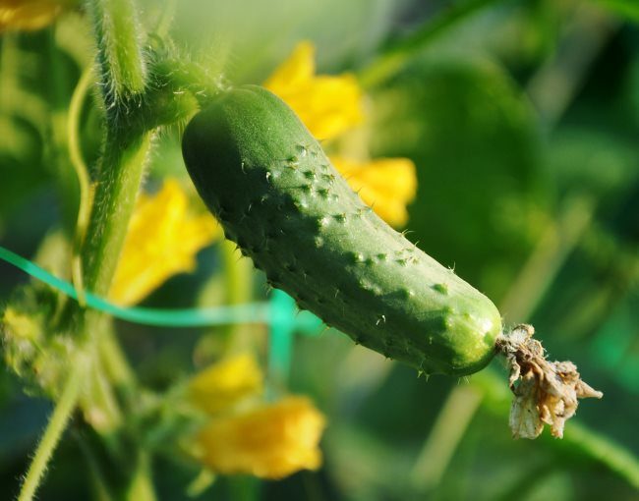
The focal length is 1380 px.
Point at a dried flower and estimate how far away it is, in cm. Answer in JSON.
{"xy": [540, 386], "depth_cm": 30.9}
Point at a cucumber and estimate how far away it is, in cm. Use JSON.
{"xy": [329, 239], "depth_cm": 31.3}
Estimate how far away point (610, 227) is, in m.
0.616
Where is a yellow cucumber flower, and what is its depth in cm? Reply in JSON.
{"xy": [264, 440], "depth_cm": 41.4}
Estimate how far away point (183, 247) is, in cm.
40.3
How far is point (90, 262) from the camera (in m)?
0.345
